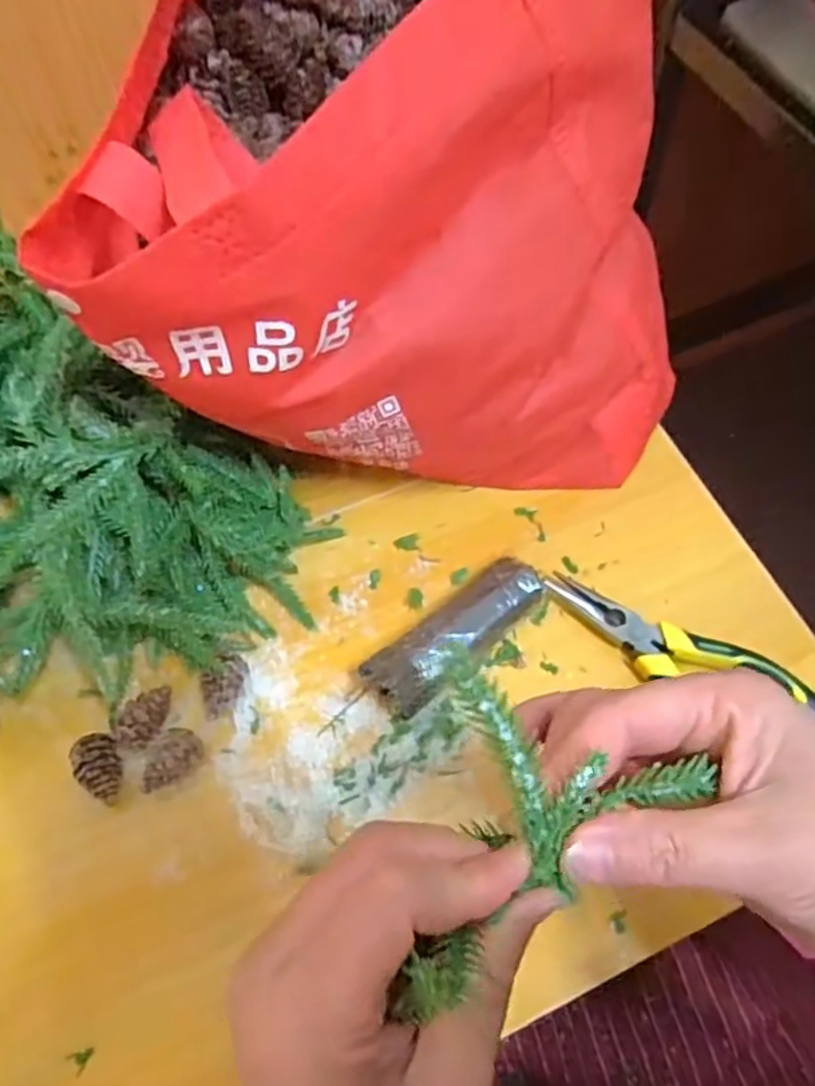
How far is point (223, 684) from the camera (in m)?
0.389
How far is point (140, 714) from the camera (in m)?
0.384
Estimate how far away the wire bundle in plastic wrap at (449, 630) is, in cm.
41.4
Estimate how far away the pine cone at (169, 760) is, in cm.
38.1
